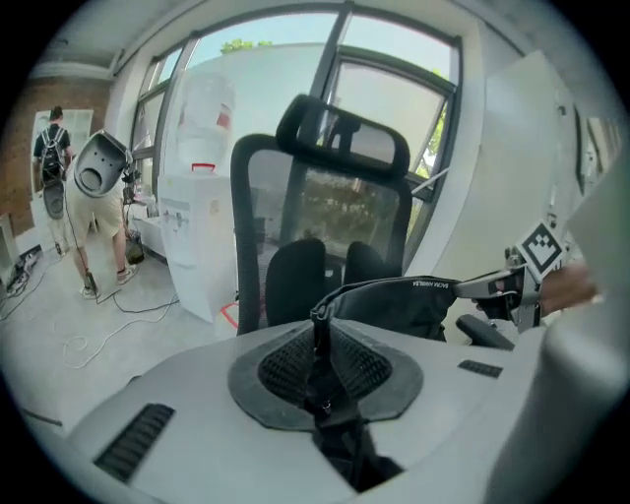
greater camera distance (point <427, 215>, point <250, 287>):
point <427, 215>
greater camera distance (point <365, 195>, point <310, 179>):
point <365, 195>
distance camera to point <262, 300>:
28.8 cm
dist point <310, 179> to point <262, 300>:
28.3 cm
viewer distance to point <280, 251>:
30.0 cm
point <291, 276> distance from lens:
30.8 cm
